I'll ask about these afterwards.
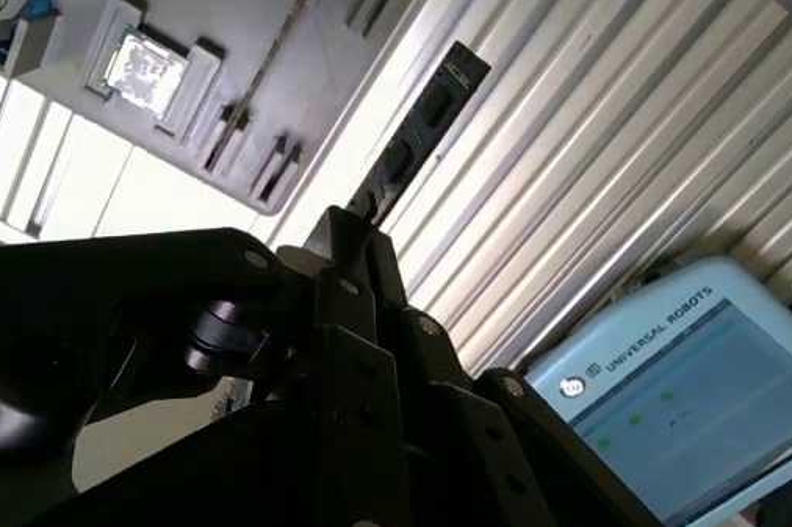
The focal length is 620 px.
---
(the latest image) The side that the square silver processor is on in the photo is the left.
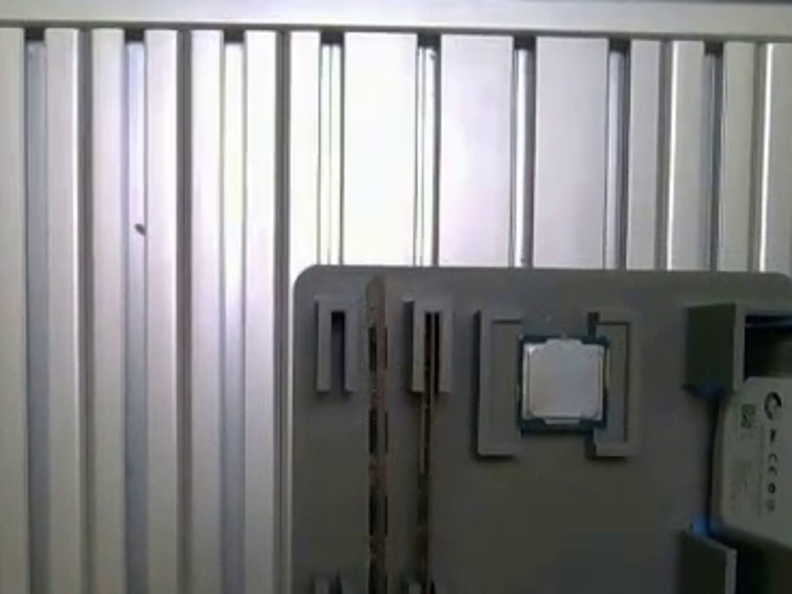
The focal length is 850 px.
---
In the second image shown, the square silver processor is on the right.
